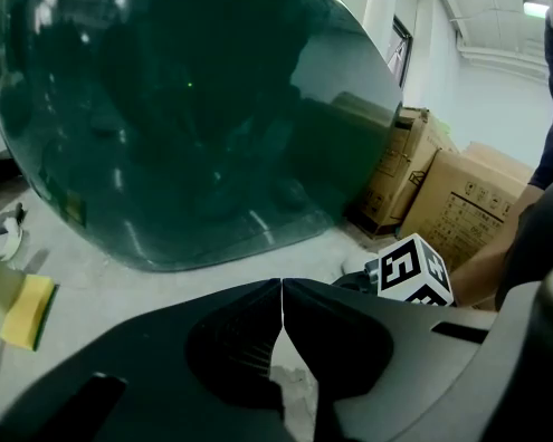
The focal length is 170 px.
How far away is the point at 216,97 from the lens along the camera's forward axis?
6.06 inches

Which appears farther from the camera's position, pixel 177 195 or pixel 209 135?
pixel 177 195

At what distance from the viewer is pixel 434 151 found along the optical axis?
1.575 ft

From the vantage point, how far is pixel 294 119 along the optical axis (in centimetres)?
22.7

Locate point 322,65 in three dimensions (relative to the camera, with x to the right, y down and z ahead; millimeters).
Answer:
(67, -224, 179)

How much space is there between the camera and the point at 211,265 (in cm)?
38.1

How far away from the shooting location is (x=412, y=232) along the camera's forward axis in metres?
0.63

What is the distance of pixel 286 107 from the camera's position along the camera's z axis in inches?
8.07

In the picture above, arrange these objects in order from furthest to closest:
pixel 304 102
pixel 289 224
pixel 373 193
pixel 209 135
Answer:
1. pixel 373 193
2. pixel 289 224
3. pixel 304 102
4. pixel 209 135

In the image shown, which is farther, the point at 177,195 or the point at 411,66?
the point at 411,66

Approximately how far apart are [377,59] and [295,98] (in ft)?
0.72

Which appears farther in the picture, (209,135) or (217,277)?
(217,277)

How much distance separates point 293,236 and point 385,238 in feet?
1.59

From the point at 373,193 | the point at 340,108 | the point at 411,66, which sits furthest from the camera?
the point at 411,66

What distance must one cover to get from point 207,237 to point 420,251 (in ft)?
1.05

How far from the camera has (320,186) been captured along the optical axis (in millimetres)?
391

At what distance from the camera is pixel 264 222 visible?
1.195 feet

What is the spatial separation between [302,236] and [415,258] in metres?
0.38

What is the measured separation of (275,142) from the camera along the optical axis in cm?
23.8

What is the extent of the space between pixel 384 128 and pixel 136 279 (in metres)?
0.73

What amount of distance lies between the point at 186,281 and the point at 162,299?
0.197 ft

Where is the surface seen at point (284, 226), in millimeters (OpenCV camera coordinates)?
(19, 13, 420)

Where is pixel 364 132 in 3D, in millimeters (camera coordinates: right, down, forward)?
(218, -213, 349)
